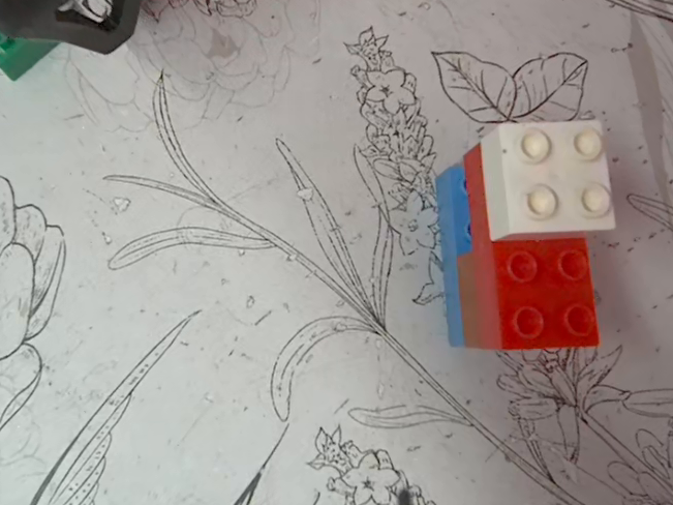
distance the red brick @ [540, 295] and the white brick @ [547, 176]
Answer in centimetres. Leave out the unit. 3.7
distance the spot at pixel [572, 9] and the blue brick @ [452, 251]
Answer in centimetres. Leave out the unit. 11.9
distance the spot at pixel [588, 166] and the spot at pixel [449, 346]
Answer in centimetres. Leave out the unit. 9.6
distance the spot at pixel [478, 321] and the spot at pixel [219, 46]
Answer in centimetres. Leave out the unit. 14.7
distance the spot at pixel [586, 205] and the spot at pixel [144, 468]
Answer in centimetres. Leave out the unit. 18.0
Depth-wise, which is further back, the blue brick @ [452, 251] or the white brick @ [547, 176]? blue brick
